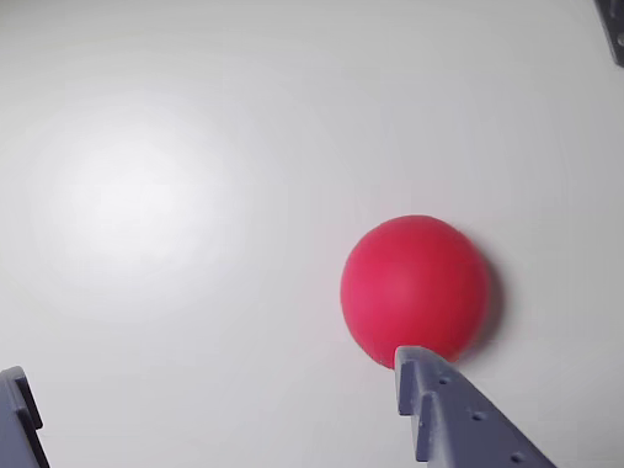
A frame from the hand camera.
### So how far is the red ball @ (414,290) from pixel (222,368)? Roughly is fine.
10 cm

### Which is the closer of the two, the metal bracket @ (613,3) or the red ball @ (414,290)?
The red ball

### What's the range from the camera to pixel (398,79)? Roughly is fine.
31 cm

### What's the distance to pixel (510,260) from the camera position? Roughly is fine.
30 cm

